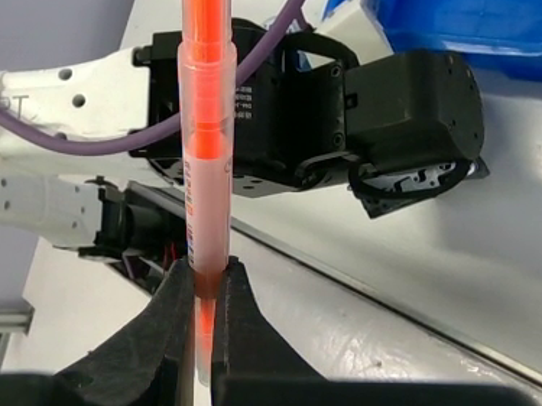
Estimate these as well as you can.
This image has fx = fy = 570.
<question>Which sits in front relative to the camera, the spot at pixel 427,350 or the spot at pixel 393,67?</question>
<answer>The spot at pixel 393,67.</answer>
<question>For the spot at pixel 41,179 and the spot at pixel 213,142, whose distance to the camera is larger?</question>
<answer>The spot at pixel 41,179.</answer>
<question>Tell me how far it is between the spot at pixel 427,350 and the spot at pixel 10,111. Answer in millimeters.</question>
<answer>369 millimeters.</answer>
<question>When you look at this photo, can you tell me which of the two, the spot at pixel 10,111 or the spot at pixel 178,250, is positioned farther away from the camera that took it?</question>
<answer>The spot at pixel 178,250.</answer>
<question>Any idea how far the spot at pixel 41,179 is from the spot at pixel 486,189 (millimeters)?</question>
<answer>379 millimeters.</answer>
